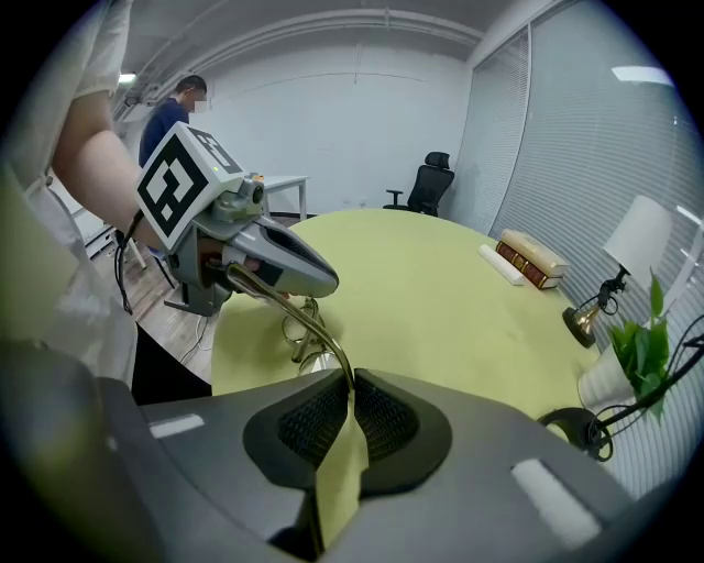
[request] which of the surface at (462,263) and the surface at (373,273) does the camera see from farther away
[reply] The surface at (462,263).
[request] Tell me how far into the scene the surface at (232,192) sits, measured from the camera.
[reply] 107 millimetres.
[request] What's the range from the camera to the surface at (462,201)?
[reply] 1469 millimetres.
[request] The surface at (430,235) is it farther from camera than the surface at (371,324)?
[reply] Yes.
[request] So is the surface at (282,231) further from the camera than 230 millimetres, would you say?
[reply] No.
